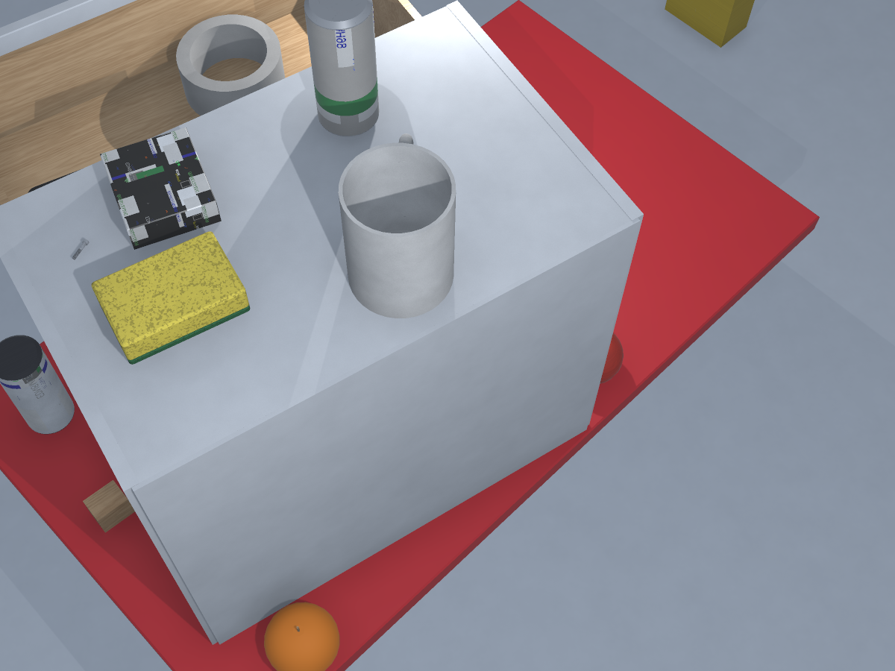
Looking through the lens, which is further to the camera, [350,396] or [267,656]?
[267,656]

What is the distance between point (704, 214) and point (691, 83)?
1.196m

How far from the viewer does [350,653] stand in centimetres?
118.6

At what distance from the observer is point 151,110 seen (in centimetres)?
118.9

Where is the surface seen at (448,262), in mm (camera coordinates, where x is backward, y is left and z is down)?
(-898, -1, -55)

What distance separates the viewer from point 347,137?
1014 millimetres

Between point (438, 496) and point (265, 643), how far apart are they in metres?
0.224

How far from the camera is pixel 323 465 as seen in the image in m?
0.996

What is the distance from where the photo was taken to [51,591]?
1987mm

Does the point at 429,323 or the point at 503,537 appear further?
the point at 503,537

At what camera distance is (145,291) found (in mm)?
898

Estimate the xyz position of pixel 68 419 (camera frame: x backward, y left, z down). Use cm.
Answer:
(-130.2, 41.8, 9.2)

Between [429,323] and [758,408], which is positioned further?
[758,408]

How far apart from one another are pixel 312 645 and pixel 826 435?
1.313m

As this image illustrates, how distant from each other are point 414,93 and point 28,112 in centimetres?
40.3

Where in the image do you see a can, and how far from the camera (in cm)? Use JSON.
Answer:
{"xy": [343, 64], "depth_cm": 93.4}

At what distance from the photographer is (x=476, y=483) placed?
4.096ft

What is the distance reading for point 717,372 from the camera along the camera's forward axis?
2.212 m
